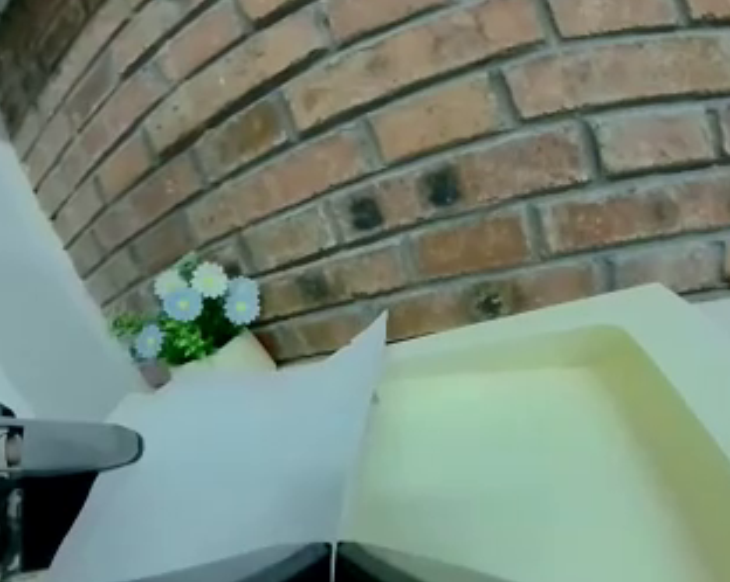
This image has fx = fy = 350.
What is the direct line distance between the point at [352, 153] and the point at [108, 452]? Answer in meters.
0.315m

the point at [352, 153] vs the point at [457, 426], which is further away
the point at [352, 153]

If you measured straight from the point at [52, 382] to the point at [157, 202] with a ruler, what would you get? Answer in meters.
0.345m

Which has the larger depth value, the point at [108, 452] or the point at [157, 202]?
the point at [157, 202]

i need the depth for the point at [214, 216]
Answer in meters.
0.398m

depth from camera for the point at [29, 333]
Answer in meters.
0.421m

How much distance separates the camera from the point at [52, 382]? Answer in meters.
0.431m

